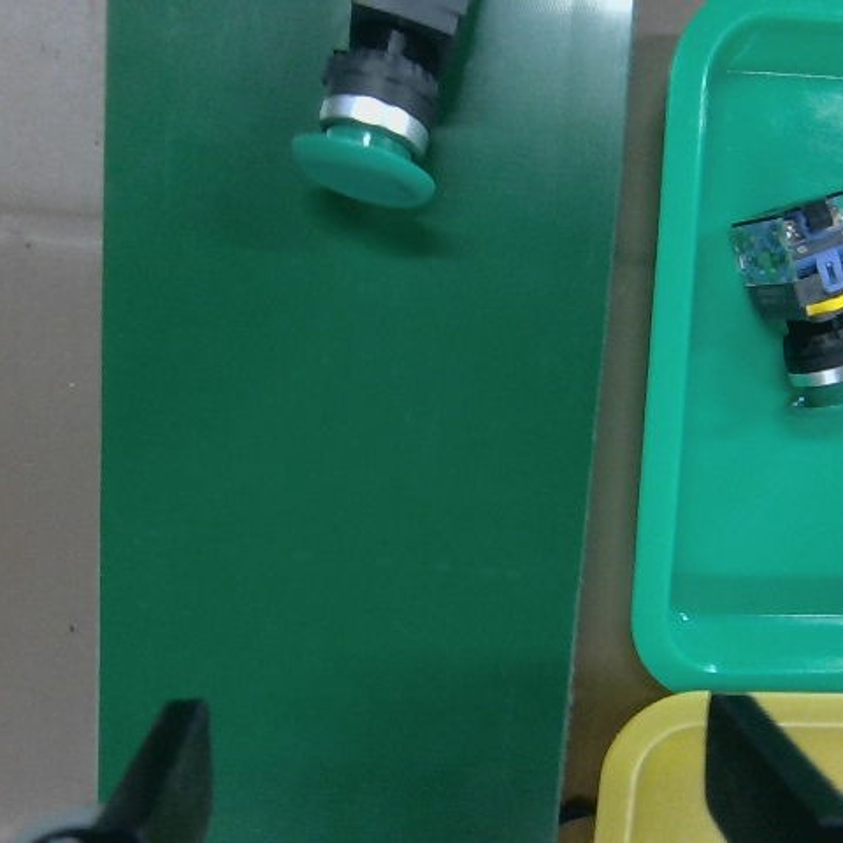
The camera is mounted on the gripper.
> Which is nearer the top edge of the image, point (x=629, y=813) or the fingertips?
The fingertips are closer to the top edge than point (x=629, y=813).
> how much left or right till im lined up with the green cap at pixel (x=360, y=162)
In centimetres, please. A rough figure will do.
2 cm to the left or so.
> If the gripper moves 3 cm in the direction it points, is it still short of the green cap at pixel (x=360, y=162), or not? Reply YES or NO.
YES
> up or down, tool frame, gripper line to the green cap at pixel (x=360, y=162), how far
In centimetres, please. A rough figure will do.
It's 12 cm up.
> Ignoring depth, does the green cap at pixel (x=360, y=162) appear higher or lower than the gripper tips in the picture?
In the picture, the green cap at pixel (x=360, y=162) appears higher than the gripper tips.
